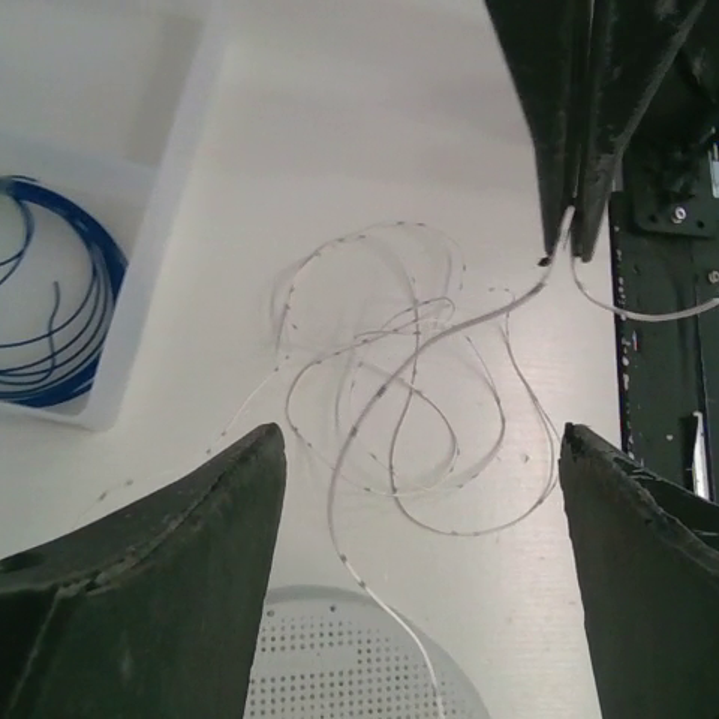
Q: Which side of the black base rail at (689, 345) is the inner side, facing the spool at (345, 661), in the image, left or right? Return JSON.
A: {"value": "left"}
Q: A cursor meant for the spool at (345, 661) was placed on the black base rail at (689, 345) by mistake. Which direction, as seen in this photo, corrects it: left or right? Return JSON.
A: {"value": "left"}
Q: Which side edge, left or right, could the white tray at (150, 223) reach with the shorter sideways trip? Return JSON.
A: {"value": "left"}
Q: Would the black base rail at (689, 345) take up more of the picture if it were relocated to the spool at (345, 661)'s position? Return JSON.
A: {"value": "yes"}
